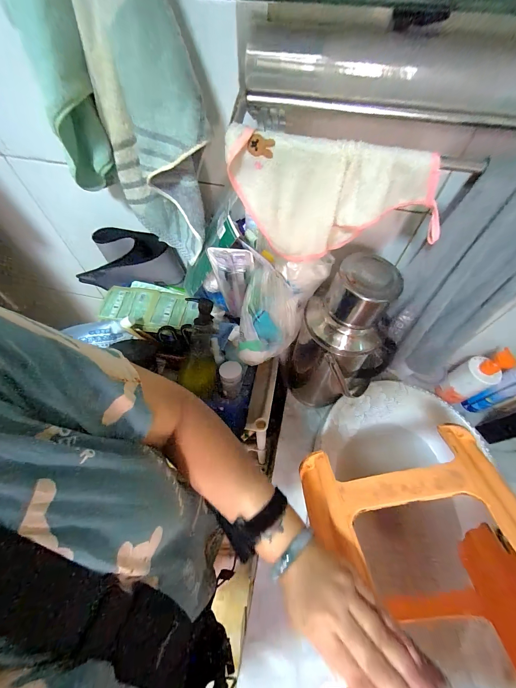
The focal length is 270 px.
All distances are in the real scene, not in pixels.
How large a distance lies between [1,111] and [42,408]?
0.57m

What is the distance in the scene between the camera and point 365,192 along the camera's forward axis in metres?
0.31

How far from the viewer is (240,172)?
1.022ft

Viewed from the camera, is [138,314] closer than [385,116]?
No

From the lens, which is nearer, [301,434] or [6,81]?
[6,81]

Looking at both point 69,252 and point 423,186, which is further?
point 69,252

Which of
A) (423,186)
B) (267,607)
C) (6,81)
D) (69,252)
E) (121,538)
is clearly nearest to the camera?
(121,538)

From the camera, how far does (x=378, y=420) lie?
2.406 ft

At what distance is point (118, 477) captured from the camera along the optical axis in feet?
0.75

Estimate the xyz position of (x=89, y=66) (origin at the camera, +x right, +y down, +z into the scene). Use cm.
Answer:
(-19.5, -32.1, 30.9)

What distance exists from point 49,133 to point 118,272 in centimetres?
25.0

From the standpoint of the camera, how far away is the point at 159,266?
58.3 centimetres

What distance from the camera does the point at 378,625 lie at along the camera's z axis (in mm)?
243

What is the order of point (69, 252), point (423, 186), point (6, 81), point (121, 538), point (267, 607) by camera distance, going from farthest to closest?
point (69, 252)
point (267, 607)
point (6, 81)
point (423, 186)
point (121, 538)

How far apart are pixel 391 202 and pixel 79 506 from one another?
17.02 inches

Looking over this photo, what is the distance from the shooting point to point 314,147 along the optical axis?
0.28 metres

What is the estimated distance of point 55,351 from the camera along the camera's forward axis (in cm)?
20.7

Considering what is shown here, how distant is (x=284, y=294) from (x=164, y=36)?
1.074 ft

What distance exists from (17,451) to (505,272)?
540mm

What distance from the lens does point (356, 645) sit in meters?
0.24

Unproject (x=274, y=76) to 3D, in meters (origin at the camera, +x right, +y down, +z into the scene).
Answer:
(0.018, -0.297, 0.296)

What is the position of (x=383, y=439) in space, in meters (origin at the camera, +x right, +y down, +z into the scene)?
(0.333, 0.254, 0.709)

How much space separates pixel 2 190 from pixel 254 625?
103.2 centimetres
